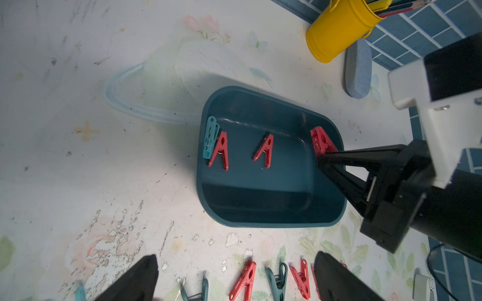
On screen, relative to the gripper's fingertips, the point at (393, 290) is lower.
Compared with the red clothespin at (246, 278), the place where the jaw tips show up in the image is higher.
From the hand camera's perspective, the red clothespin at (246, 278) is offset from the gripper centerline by 16.3 cm down.
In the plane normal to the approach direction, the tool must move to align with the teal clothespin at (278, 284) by 6.8 cm right and 19.9 cm down.
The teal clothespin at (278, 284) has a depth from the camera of 26.7 cm.
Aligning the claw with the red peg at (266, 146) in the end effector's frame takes 5.2 cm right and 2.5 cm down.
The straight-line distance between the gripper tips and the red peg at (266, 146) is 21.1 cm.
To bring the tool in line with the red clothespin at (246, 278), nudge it right.
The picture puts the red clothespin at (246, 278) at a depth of 24.1 cm.
